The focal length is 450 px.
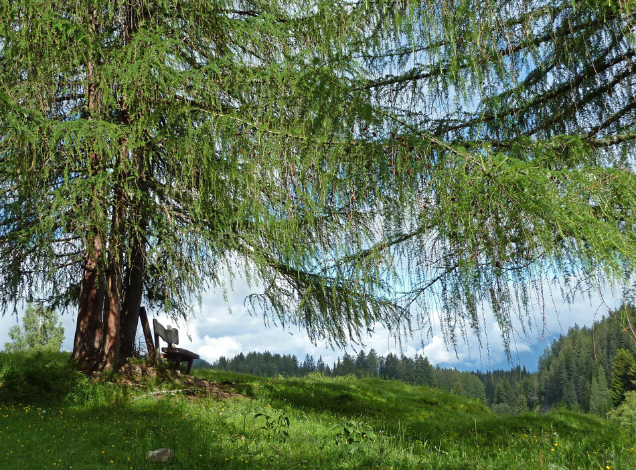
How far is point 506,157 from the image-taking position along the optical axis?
278 centimetres

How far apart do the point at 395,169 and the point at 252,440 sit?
13.0 ft

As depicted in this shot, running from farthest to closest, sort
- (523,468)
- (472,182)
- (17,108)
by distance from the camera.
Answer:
1. (17,108)
2. (523,468)
3. (472,182)

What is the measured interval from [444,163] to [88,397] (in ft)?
23.3

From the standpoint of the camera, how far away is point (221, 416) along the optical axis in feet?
21.9

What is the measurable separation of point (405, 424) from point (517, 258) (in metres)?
5.18

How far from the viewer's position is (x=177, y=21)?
26.9ft

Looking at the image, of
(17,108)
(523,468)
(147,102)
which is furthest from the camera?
(147,102)

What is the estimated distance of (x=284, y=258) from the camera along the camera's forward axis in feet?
15.7

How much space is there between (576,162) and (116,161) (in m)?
6.68

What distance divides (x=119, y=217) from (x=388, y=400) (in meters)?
7.65

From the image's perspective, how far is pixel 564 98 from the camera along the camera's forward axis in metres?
3.95

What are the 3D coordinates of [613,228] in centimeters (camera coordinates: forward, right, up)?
(261, 172, 4)

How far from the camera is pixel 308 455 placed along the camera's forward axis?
475cm

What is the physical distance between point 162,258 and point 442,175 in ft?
20.2

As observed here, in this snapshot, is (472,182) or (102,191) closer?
(472,182)

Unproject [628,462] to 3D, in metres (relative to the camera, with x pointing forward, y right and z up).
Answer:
(3.71, 2.57, -1.89)

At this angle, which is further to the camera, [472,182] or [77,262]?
[77,262]

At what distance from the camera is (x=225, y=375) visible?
1168cm

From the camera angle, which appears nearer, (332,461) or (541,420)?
(332,461)

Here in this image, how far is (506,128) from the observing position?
13.1 feet

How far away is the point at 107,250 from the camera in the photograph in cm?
773

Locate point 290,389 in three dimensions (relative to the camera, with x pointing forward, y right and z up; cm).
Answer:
(1028, -64, -355)
